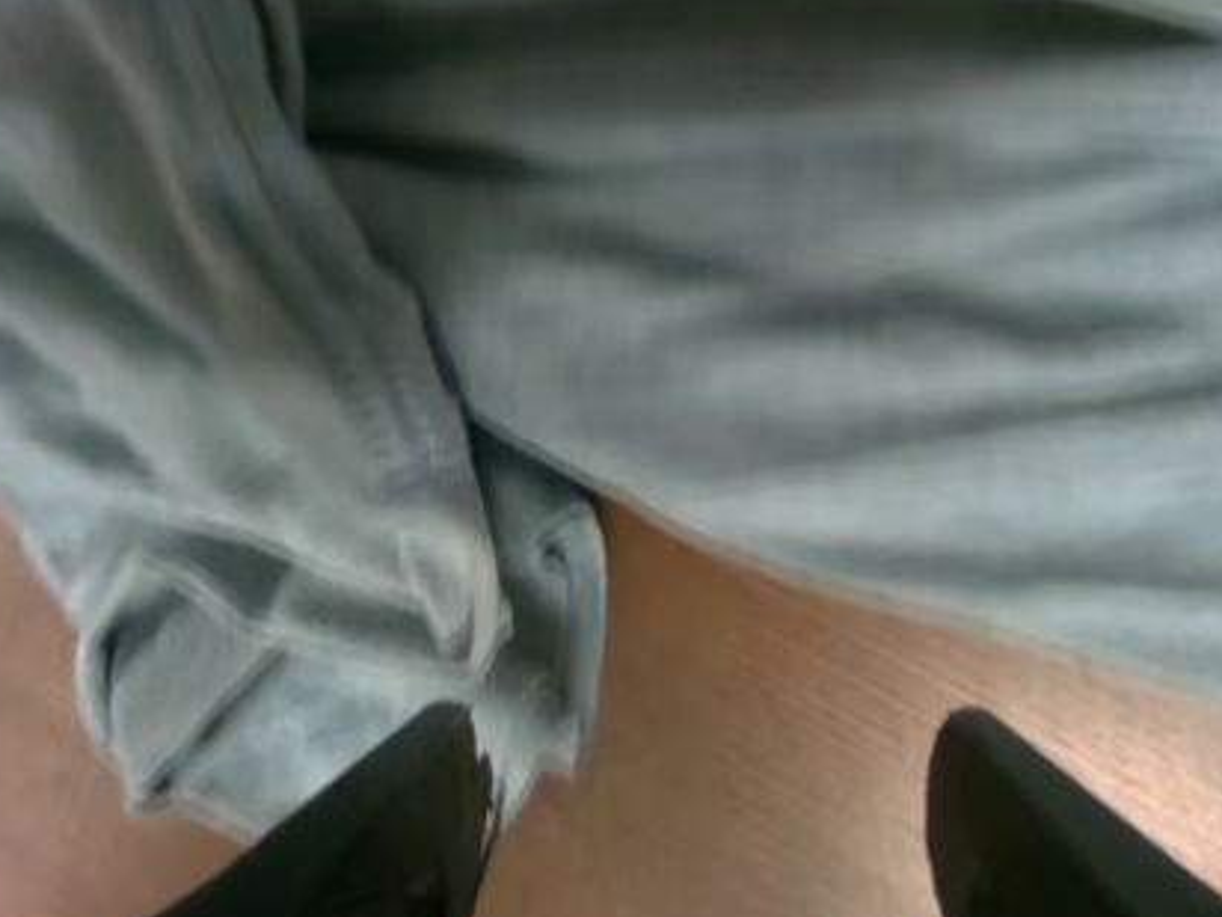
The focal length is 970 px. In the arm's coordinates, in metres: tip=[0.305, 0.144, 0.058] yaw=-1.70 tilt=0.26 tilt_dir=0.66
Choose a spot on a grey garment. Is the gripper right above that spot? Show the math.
Grey garment: pixel (63, 229)
Going straight down, the gripper lands at: (781, 515)
Error right in the picture ≈ -0.086 m
Error up in the picture ≈ 0.048 m
Picture right, in the arm's axes = (cos(yaw), sin(yaw)) = (cos(-1.70), sin(-1.70)) = (-0.129, -0.992)
Picture up, in the arm's axes = (-sin(yaw), cos(yaw)) = (0.992, -0.129)
Move = error right · picture right + error up · picture up = -0.086 · (-0.129, -0.992) + 0.048 · (0.992, -0.129) = (0.059, 0.079) m
Goal = tip + move = (0.305, 0.144) + (0.059, 0.079) = (0.364, 0.223) m
Length of the move = √(0.059² + 0.079²) = 0.099 m
Lined up (within 0.02 m)? 0.099 ≥ 0.02, so no
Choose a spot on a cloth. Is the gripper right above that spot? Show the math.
Cloth: pixel (1018, 227)
Going straight down, the gripper lands at: (781, 515)
Error right in the picture ≈ 0.034 m
Error up in the picture ≈ 0.047 m
Picture right, in the arm's axes = (cos(yaw), sin(yaw)) = (cos(-1.70), sin(-1.70)) = (-0.129, -0.992)
Picture up, in the arm's axes = (-sin(yaw), cos(yaw)) = (0.992, -0.129)
Move = error right · picture right + error up · picture up = 0.034 · (-0.129, -0.992) + 0.047 · (0.992, -0.129) = (0.042, -0.040) m
Goal = tip + move = (0.305, 0.144) + (0.042, -0.040) = (0.347, 0.104) m
Length of the move = √(0.042² + (-0.040)²) = 0.058 m
Lined up (within 0.02 m)? 0.058 ≥ 0.02, so no
